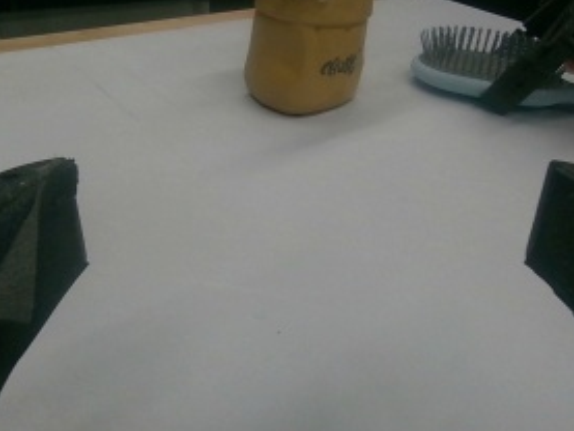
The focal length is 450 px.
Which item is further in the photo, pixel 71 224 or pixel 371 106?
pixel 371 106

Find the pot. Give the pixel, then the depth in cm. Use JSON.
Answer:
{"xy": [307, 42], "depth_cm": 27.3}

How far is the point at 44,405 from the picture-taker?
0.14 meters

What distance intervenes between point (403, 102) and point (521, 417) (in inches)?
9.66

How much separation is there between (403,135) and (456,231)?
0.320ft

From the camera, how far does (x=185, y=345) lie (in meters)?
0.16

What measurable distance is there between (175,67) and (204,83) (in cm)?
3.9

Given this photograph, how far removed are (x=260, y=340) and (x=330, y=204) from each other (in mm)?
90

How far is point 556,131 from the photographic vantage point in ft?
1.05

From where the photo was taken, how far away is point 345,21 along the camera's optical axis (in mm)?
276

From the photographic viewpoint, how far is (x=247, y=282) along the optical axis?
0.594 feet

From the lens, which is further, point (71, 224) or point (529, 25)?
point (529, 25)

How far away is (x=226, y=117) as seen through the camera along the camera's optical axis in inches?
11.67

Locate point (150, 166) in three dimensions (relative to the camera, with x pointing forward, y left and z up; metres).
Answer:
(0.241, 0.074, 0.026)

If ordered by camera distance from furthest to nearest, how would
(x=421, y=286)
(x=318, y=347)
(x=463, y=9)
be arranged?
(x=463, y=9), (x=421, y=286), (x=318, y=347)

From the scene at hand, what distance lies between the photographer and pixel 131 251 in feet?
0.62

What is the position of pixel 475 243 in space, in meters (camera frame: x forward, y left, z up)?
(0.213, -0.089, -0.013)

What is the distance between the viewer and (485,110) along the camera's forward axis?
0.34 m
